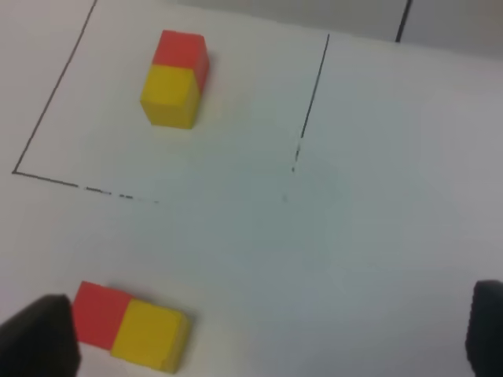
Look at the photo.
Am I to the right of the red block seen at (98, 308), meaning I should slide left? yes
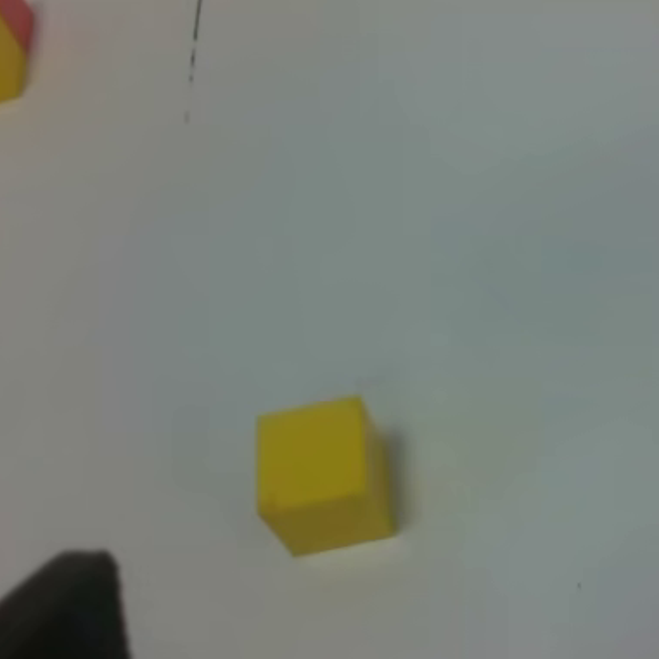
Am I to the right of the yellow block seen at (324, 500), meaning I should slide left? yes
